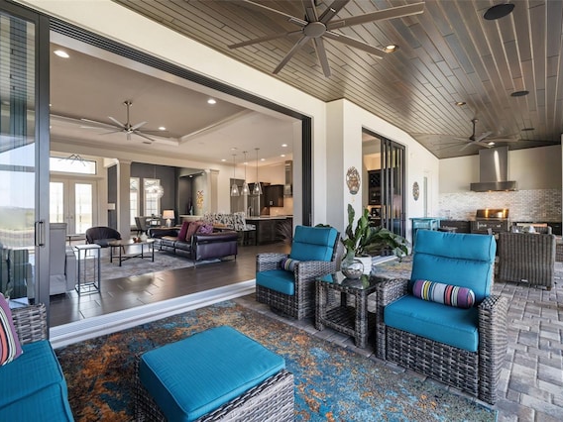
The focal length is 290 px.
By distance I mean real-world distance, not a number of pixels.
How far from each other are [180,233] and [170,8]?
5162 millimetres

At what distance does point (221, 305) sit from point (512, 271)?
4546 millimetres

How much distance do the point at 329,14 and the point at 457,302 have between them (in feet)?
8.15

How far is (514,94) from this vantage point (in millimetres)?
4963

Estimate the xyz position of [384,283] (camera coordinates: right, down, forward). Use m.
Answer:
(0.84, 0.60, 2.38)

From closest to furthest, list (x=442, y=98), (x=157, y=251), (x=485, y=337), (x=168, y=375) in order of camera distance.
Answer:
1. (x=168, y=375)
2. (x=485, y=337)
3. (x=442, y=98)
4. (x=157, y=251)

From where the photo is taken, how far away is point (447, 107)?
563 centimetres

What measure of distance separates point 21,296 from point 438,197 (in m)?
11.7

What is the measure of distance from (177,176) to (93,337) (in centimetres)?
1195

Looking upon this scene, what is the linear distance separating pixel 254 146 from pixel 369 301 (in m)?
6.04

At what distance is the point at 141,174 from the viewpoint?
41.9 feet

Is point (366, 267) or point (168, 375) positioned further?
point (366, 267)

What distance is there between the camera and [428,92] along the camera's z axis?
487 cm

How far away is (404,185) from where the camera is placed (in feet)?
25.2

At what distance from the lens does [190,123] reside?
21.9 ft

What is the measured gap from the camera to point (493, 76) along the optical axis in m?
4.28

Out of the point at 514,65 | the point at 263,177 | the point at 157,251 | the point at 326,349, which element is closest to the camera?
the point at 326,349

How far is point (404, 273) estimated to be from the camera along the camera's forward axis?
535 centimetres

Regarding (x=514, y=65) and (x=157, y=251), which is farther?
(x=157, y=251)

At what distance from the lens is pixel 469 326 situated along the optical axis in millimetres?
1932

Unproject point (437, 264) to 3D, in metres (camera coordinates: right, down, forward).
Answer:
(1.35, 0.47, 2.51)

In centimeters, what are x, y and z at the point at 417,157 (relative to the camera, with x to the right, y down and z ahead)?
(404, -161, 859)

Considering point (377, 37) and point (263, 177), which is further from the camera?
point (263, 177)
